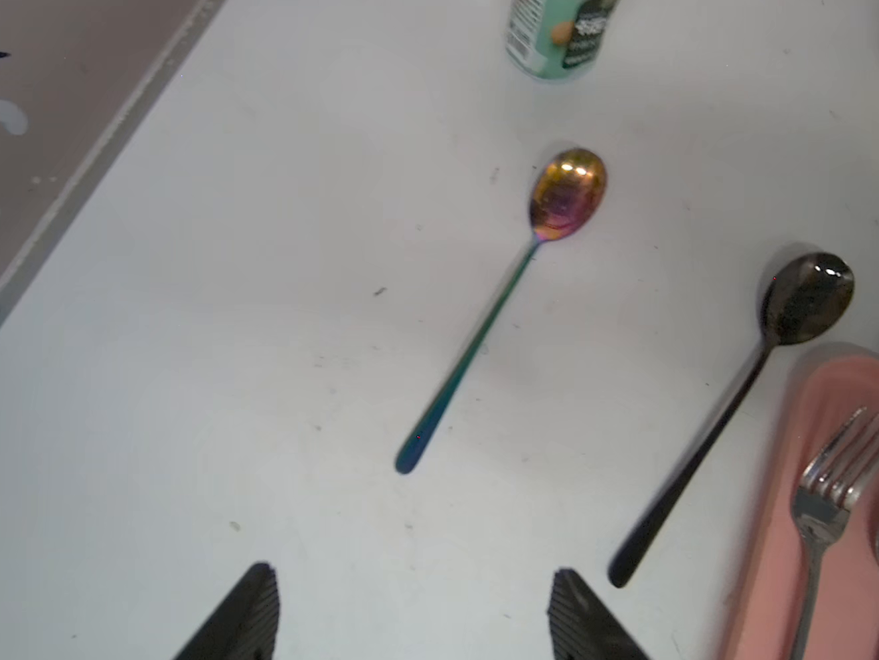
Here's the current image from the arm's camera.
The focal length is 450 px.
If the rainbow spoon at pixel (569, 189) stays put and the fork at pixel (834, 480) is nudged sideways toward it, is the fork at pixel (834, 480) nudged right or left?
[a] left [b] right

[a] left

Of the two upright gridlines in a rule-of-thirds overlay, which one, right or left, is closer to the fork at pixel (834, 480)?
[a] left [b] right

[b] right

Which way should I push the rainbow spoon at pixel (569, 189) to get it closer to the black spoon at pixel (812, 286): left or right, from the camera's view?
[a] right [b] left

[a] right

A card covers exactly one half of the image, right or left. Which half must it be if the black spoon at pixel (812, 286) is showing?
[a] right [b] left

[b] left

